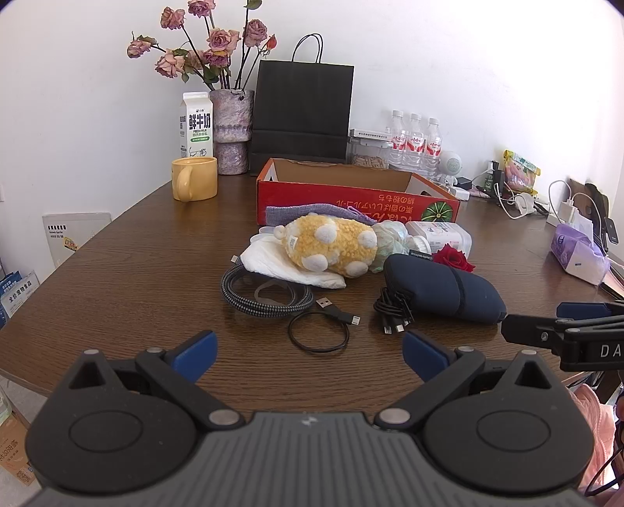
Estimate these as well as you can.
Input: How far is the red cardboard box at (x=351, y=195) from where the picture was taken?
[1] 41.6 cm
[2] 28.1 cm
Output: [1]
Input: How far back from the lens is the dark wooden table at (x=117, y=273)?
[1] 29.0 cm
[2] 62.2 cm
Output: [1]
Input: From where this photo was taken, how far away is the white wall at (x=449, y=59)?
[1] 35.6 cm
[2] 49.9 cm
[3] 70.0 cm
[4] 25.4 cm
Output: [3]
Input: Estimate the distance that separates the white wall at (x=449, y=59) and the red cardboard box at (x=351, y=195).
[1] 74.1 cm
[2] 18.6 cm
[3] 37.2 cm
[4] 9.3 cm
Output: [1]
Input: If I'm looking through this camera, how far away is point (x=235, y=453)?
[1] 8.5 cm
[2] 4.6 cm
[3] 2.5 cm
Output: [2]
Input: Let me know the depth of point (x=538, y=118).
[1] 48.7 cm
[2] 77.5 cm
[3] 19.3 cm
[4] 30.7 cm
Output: [2]
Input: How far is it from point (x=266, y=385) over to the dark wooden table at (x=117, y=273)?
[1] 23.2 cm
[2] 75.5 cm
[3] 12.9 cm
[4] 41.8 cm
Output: [1]
